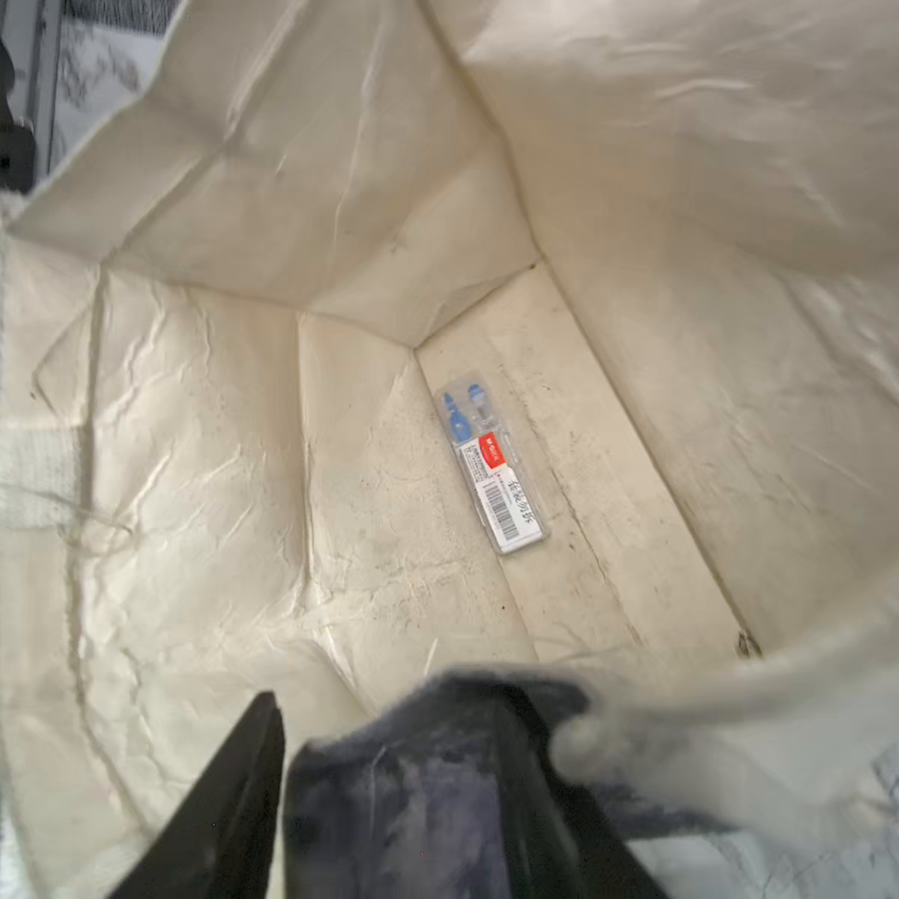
The forward distance from the fingertips along the approach axis to the red label at x=490, y=447 is 25 centimetres.
Looking through the camera, the barcode label at x=494, y=497 is about 34 centimetres away.
For the fingers to line up with the red label at x=490, y=447, the hand should shift 6 centimetres to the right.
The barcode label at x=494, y=497 lies to the gripper's right.
